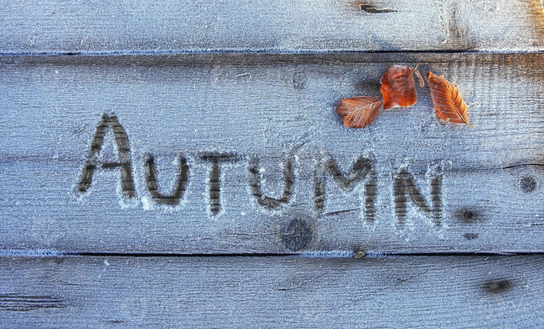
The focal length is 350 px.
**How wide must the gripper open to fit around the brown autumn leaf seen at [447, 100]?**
2.4 centimetres

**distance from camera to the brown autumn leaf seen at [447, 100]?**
29.2 centimetres

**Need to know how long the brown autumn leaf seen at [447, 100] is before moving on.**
5.9 centimetres

